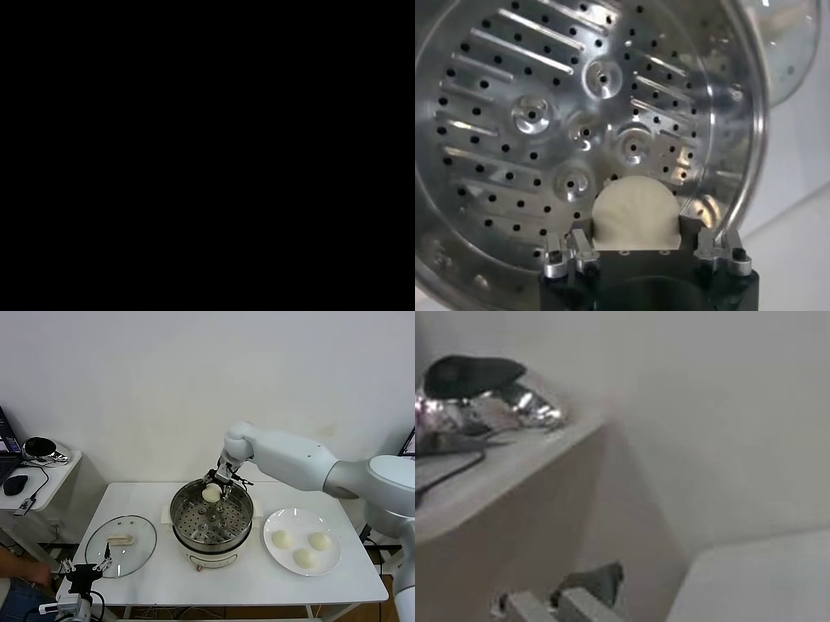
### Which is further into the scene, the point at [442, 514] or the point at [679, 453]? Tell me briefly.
Probably the point at [679, 453].

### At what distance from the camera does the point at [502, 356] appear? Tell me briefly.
779 mm.

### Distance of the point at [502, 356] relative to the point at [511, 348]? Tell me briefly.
The distance is about 16 mm.

